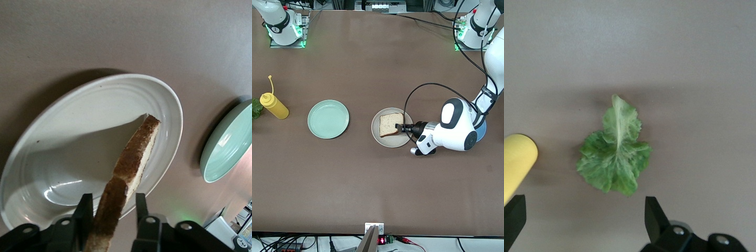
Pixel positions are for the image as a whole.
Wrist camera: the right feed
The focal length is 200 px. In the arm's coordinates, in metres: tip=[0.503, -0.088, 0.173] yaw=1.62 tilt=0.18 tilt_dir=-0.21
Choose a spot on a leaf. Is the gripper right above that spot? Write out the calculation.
Leaf: pixel (615, 157)
Where the gripper would land: (598, 132)
Gap right in the picture ≈ 0.029 m
Gap up in the picture ≈ -0.037 m
Picture right, in the arm's axes = (cos(yaw), sin(yaw)) = (cos(1.62), sin(1.62)) = (-0.049, 0.999)
Picture up, in the arm's axes = (-sin(yaw), cos(yaw)) = (-0.999, -0.049)
Move = gap right × picture right + gap up × picture up = 0.029 × (-0.049, 0.999) + (-0.037) × (-0.999, -0.049) = (0.036, 0.031) m
New position = tip + move = (0.503, -0.088) + (0.036, 0.031) = (0.539, -0.057) m
Distance to move = √(0.036² + 0.031²) = 0.048 m
Lined up (within 0.02 m)? 0.048 ≥ 0.02, so no
